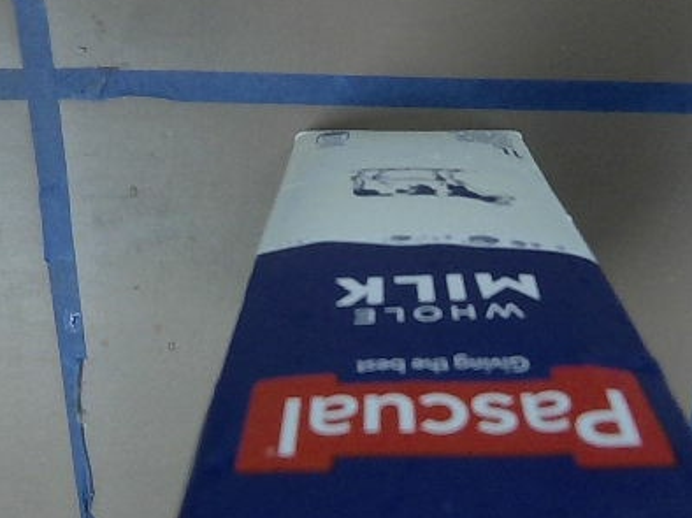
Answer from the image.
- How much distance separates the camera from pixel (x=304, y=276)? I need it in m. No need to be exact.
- Around 0.16 m.
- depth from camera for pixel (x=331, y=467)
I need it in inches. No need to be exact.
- The depth is 4 in.
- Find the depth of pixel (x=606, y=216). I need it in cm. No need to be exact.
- I'd estimate 28 cm.
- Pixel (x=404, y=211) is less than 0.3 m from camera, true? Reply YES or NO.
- YES
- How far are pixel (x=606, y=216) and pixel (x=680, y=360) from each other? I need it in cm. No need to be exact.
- My estimate is 7 cm.
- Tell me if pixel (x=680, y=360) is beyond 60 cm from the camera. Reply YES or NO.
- NO
